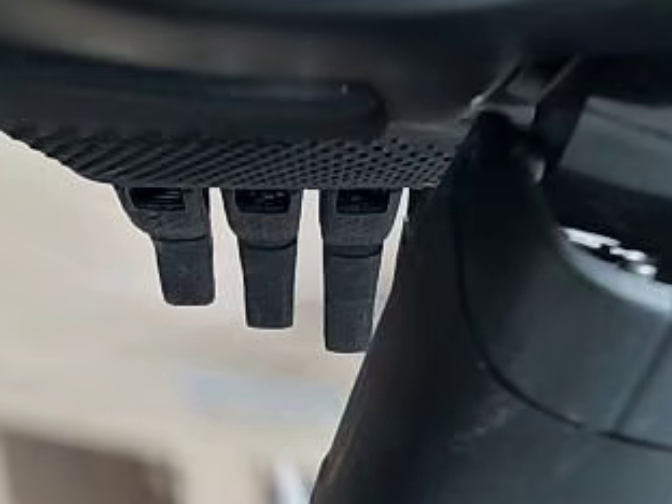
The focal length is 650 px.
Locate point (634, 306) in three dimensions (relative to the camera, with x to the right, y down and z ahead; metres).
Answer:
(0.024, 0.005, 0.053)

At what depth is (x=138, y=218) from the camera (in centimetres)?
13.5

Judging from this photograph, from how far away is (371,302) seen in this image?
0.556 ft

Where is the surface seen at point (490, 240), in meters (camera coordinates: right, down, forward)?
(0.014, -0.001, 0.058)

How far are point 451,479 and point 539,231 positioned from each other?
25 mm

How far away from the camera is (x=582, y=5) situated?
0.05 m

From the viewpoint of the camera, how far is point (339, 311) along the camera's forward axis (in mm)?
169

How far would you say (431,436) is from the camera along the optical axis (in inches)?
2.43

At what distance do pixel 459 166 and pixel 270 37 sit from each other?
2.2cm

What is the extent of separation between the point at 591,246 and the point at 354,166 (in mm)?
38

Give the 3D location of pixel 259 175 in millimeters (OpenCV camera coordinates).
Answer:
(-11, -11, 95)

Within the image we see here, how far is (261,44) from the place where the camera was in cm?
5.4

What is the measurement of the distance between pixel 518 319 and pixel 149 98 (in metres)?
0.04

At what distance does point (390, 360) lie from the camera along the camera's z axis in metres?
0.07

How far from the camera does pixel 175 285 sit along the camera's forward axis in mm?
168

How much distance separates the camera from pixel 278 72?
57 millimetres
